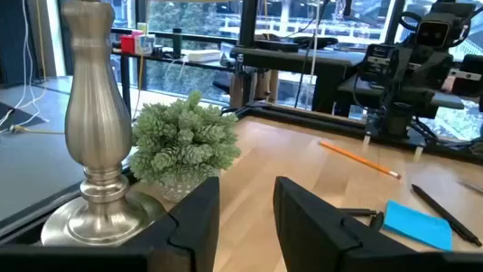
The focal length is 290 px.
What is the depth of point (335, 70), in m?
1.04
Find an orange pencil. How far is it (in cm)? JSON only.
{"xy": [377, 167], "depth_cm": 55.9}
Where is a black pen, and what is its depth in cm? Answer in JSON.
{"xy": [466, 235], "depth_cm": 37.6}
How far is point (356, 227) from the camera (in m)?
0.07
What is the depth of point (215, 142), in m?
0.35
